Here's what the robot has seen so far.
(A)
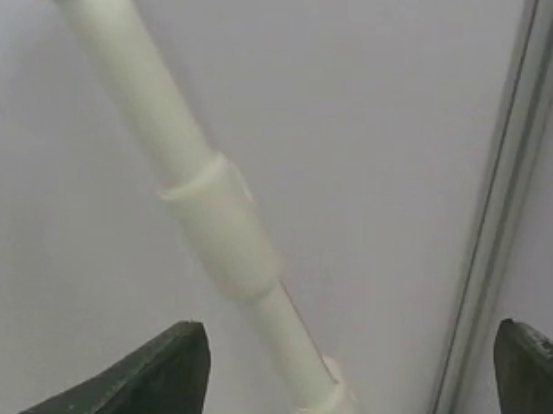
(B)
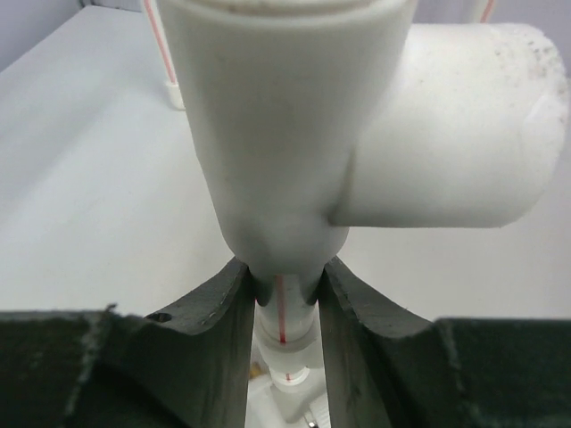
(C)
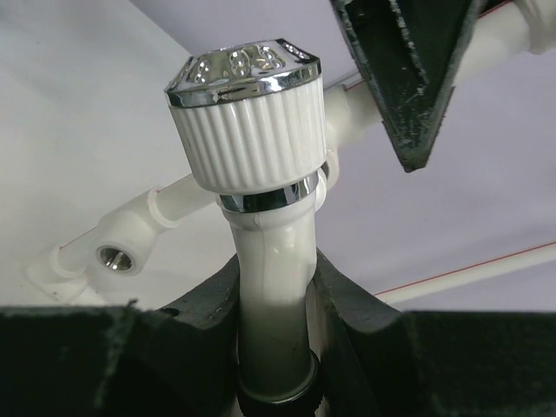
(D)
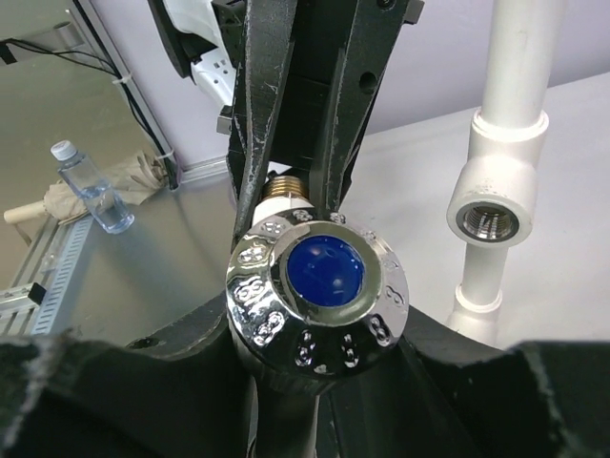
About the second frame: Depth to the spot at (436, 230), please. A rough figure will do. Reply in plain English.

15 inches, roughly.

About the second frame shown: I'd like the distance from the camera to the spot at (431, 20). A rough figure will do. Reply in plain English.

22 inches or so.

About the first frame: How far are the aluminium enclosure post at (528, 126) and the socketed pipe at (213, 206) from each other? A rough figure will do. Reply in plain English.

That's roughly 16 inches.

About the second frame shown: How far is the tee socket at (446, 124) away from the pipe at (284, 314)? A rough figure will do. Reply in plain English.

About 4 inches, straight-line.

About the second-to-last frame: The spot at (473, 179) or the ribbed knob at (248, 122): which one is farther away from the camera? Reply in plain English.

The spot at (473, 179) sits farther back.

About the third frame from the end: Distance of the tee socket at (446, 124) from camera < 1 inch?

no

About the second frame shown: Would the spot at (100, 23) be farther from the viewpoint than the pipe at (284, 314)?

yes

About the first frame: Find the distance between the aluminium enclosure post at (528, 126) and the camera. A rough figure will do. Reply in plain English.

Estimated at 24 inches.

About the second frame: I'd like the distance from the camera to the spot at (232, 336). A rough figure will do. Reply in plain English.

4 inches or so.

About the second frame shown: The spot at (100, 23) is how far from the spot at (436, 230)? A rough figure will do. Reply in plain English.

Roughly 28 inches in a straight line.

